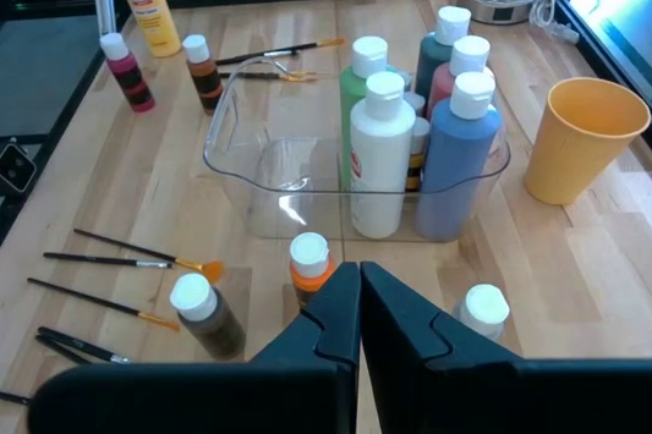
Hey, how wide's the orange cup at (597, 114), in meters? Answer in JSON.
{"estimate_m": 0.076}
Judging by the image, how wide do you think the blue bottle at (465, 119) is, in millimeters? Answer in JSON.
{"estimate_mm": 43}
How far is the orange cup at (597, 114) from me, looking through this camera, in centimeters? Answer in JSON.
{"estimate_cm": 37.4}
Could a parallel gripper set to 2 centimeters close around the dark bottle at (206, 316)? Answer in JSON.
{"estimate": false}
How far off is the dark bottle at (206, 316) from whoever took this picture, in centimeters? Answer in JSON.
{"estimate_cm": 26.7}
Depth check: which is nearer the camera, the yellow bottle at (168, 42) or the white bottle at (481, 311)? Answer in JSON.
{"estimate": "white bottle"}
